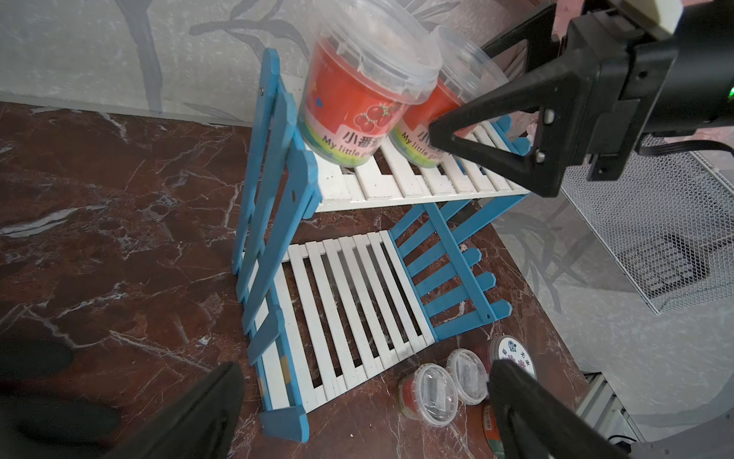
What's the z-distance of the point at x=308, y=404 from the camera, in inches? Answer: About 12.4 inches.
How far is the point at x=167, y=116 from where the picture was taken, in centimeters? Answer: About 45.3 centimeters.
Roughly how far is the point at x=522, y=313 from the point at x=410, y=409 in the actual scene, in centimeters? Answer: About 41.3 centimeters.
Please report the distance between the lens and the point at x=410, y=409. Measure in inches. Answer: About 14.0 inches.
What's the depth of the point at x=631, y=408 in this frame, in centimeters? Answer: About 60.3 centimeters.
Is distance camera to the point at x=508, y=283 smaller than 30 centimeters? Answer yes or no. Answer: No.
